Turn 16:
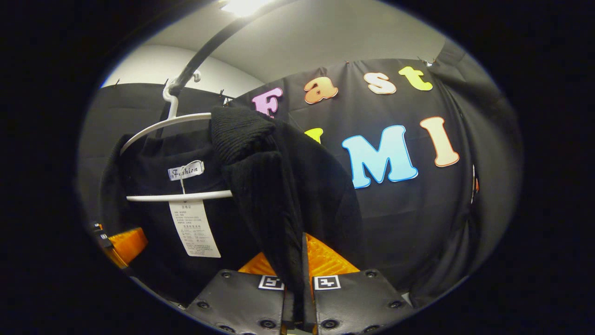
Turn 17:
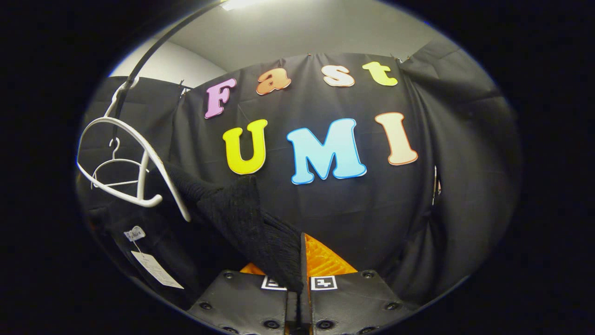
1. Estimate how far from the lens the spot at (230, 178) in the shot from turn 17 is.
28.3 inches
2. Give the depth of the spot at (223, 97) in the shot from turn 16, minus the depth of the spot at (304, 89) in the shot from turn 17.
19.3 inches
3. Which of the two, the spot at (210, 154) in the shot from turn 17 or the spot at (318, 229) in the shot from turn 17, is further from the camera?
The spot at (210, 154) in the shot from turn 17
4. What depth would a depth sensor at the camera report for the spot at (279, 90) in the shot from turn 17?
29.2 inches
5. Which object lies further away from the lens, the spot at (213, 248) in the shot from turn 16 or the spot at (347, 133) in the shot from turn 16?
The spot at (347, 133) in the shot from turn 16
